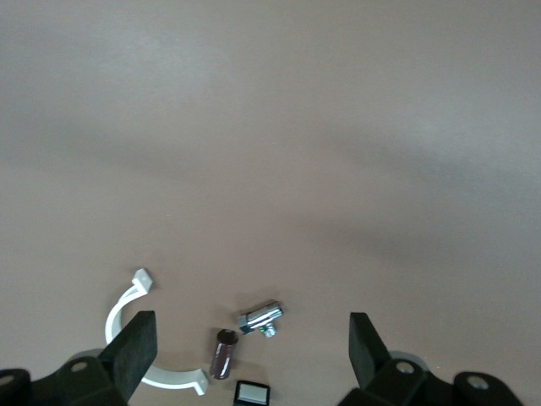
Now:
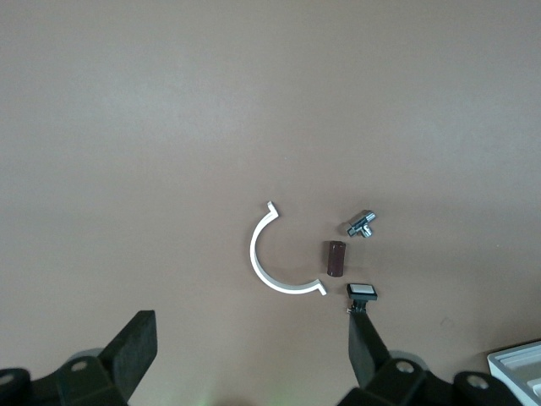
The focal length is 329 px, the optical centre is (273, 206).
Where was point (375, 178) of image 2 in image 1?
[293, 262]
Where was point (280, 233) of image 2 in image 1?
[154, 308]
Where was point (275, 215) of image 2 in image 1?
[144, 292]
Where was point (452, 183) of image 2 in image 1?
[396, 286]
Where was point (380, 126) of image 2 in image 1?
[311, 196]
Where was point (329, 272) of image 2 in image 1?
[211, 372]
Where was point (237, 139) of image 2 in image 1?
[102, 176]
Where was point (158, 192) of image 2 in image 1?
out of view
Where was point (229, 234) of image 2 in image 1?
[86, 298]
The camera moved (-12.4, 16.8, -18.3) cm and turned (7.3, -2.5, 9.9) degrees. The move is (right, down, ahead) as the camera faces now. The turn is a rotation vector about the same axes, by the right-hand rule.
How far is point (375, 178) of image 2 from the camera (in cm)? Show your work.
Same point in image 1: (293, 262)
Lens distortion: small
With the camera's turn undone = (293, 262) rotated by (-7.3, 2.5, -9.9) degrees = (322, 301)
Parallax in y = 301 - 178 = 123 px
Pixels from centre = 301 - 206 = 95 px
Depth = (focal length × move down - pixels from centre × move ahead) / parallax = (329 × 16.8 - 95 × (-18.3)) / 123 = (5527.2 - (-1738.5)) / 123 = 7265.7 / 123 = 59.1 cm
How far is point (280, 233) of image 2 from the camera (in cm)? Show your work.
Same point in image 1: (154, 308)
Lens distortion: small
With the camera's turn undone = (154, 308) rotated by (-7.3, 2.5, -9.9) degrees = (188, 373)
Parallax in y = 373 - 233 = 140 px
Pixels from centre = 373 - 206 = 167 px
Depth = (focal length × move down - pixels from centre × move ahead) / parallax = (329 × 16.8 - 167 × (-18.3)) / 140 = (5527.2 - (-3056.1)) / 140 = 8583.3 / 140 = 61.3 cm
